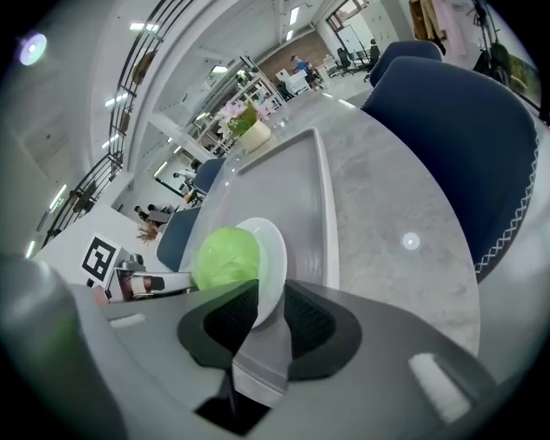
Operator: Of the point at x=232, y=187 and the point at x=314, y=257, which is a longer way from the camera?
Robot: The point at x=232, y=187.
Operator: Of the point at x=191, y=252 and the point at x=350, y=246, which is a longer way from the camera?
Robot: The point at x=191, y=252.
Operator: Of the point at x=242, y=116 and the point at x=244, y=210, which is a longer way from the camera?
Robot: The point at x=242, y=116.
